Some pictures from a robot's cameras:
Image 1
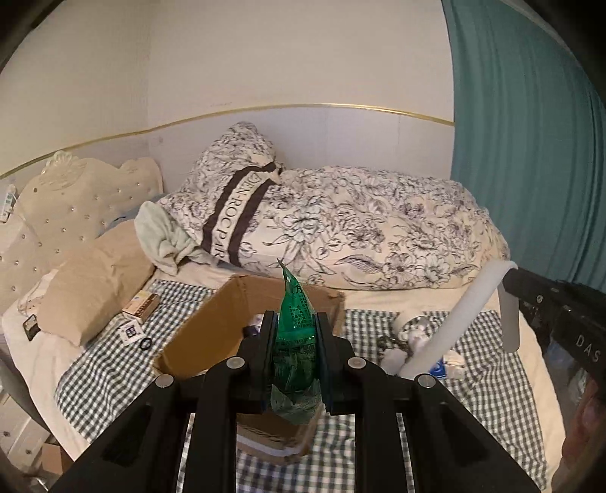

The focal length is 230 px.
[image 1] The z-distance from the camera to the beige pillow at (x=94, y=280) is 495 millimeters.
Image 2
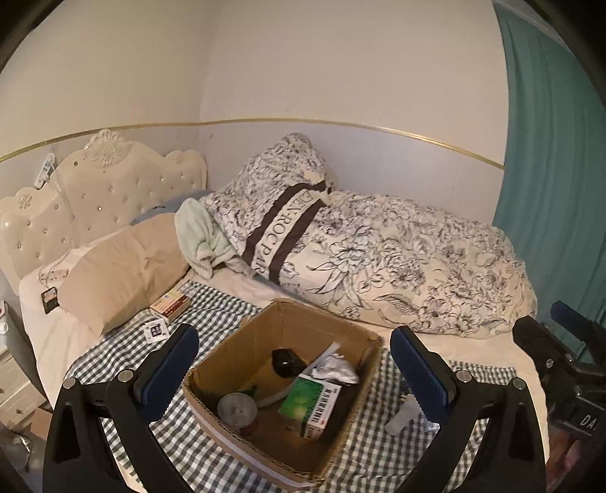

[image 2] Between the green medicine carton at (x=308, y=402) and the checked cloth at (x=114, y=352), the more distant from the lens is the checked cloth.
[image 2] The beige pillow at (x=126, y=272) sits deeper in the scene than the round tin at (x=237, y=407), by 251 millimeters.
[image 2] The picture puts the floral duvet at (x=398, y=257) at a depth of 615 millimeters.
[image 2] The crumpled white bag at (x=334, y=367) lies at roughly 355 millimeters from the camera.
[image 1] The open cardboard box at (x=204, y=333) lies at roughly 381 millimeters from the camera.
